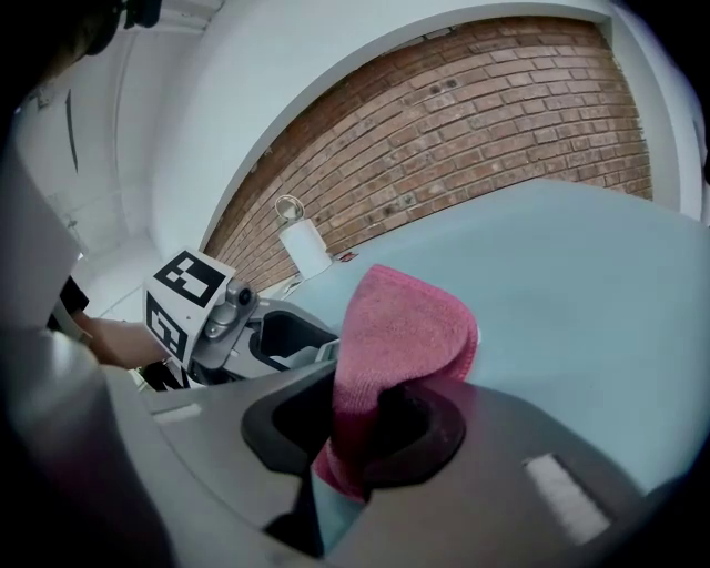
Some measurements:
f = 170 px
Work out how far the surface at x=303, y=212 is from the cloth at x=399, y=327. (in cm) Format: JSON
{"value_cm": 70.3}
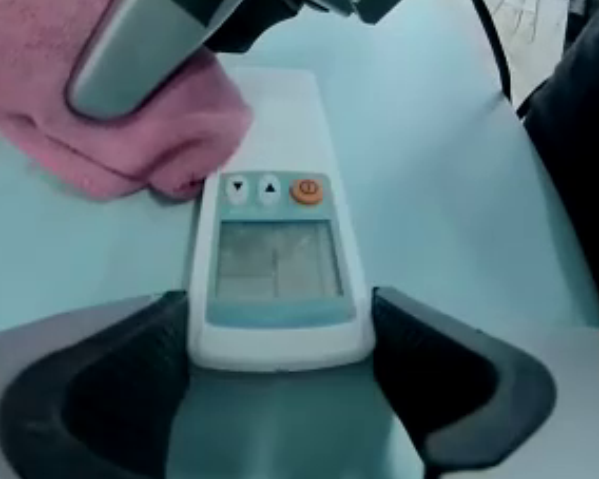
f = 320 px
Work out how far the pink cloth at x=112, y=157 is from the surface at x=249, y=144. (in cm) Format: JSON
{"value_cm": 5.7}
